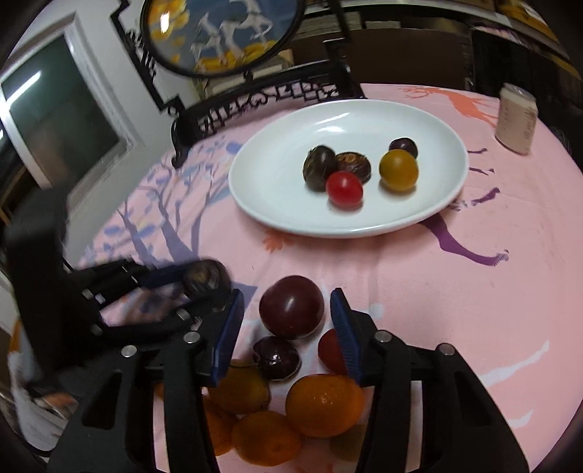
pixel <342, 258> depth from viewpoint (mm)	167
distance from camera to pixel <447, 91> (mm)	315
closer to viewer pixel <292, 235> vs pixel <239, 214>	pixel <292, 235>
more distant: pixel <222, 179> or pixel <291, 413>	pixel <222, 179>
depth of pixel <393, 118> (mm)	248
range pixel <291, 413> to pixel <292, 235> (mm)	141
